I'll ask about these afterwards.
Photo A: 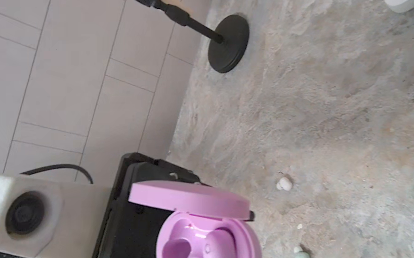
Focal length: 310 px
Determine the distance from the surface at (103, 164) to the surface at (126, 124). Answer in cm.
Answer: approx. 10.6 cm
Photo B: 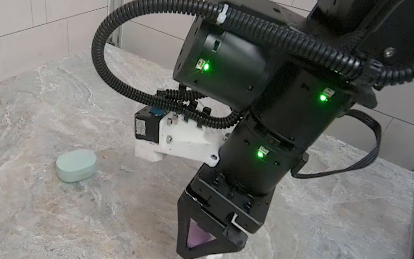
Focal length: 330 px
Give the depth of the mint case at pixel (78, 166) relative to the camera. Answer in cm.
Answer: approx. 42.5 cm
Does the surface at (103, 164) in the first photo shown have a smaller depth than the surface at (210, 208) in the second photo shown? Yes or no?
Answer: no
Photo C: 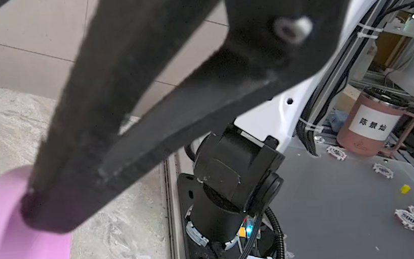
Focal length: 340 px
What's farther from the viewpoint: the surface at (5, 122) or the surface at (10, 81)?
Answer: the surface at (10, 81)
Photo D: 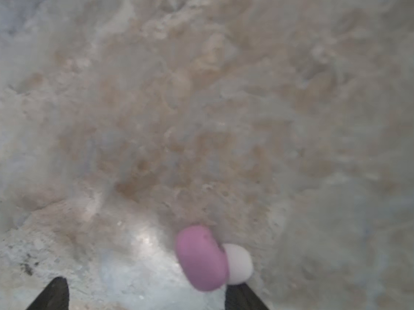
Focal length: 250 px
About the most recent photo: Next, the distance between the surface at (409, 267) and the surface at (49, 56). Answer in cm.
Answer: approx. 13.9 cm
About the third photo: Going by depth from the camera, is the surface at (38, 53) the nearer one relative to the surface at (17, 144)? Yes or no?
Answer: no
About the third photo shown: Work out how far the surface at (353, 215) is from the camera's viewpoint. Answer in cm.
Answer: approx. 59.7 cm
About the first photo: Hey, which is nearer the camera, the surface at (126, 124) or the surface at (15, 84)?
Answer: the surface at (15, 84)
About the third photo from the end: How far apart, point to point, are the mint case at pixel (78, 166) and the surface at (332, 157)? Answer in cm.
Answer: approx. 43.9 cm
